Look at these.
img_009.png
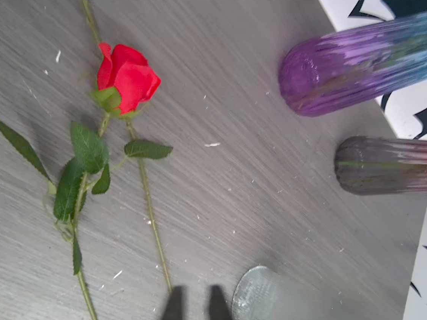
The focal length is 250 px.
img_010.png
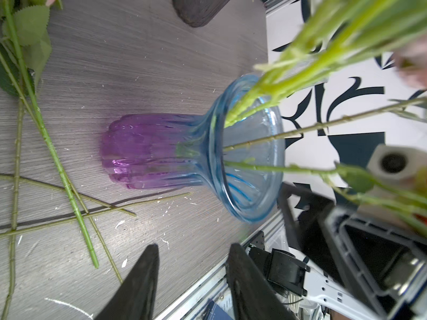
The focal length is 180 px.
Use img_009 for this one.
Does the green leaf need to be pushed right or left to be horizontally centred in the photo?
Right

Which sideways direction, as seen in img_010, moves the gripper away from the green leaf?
Right

